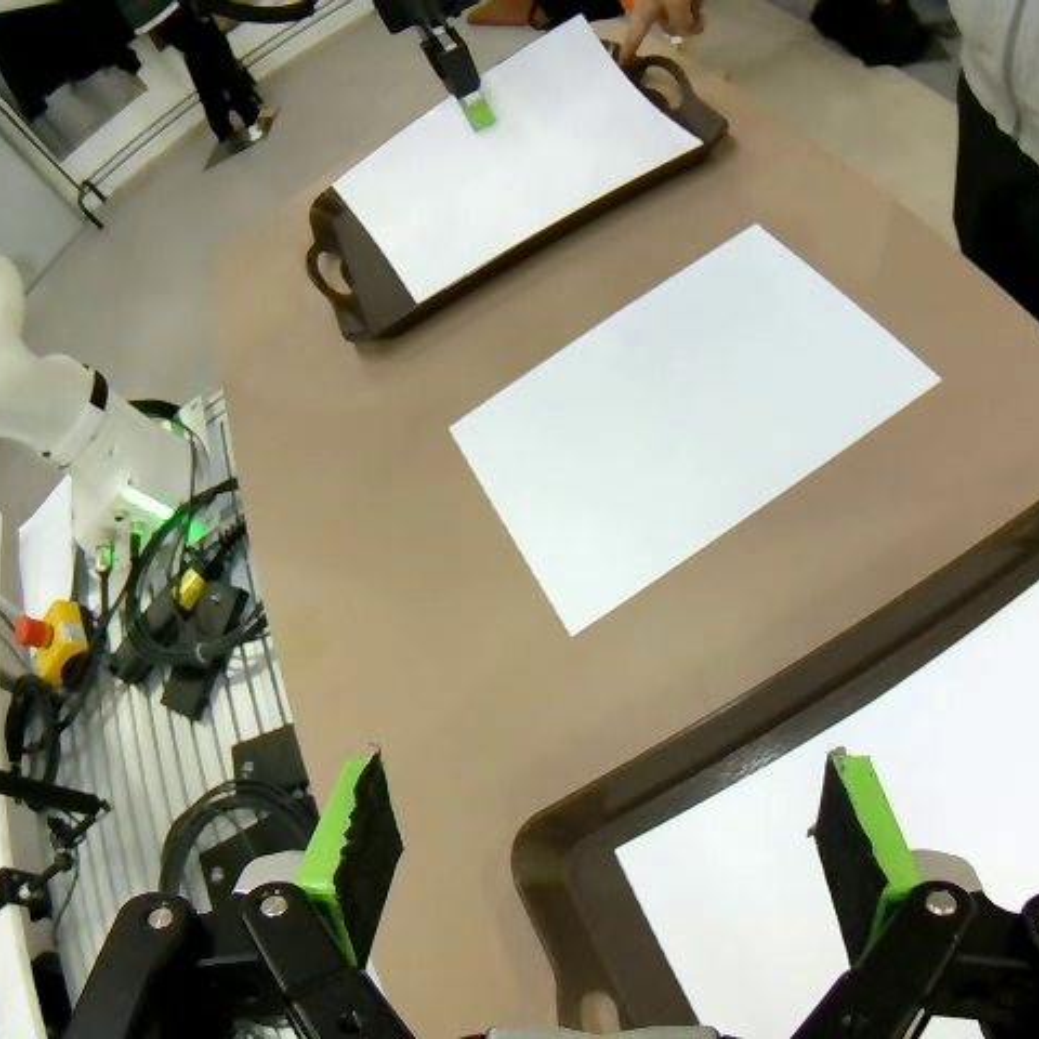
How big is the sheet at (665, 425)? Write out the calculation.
Actual size ≈ 29.3 cm
Edges: (511, 531), (849, 301)
Size in the image = √((849 − 511)² + (531 − 301)²) = 409 px
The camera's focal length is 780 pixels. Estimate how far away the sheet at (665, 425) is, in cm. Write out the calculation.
Depth = focal length × actual size / size in the image = 780 × 29.3 / 409 = 55.9 cm
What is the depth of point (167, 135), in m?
3.27
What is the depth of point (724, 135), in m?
0.61
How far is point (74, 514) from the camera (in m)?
0.79
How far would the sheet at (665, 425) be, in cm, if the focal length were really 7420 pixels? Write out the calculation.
Depth = focal length × actual size / size in the image = 7420 × 29.3 / 409 = 531.6 cm
